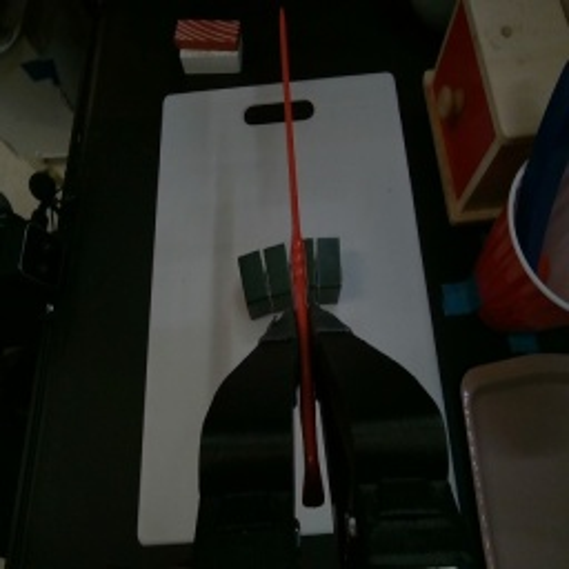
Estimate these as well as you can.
depth from camera for the spot at x=321, y=396
No need to be exact. Around 11 cm.
depth from camera for the spot at x=147, y=243
No need to be exact. Around 37 cm.
depth from camera for the spot at x=274, y=538
No need to be exact. Around 6 cm.
depth from camera for the spot at x=392, y=72
No need to be exact. Around 41 cm.
depth from camera for the spot at x=398, y=367
No need to be exact. Around 9 cm.
depth from camera for the spot at x=165, y=136
No need to be exact. Around 40 cm.
Is the spot at x=56, y=501 at less than 20 cm from the camera? (yes/no) No.
Based on this photo, what's the distance between the spot at x=321, y=396 and the spot at x=398, y=367? No need to be exact. Around 3 cm.
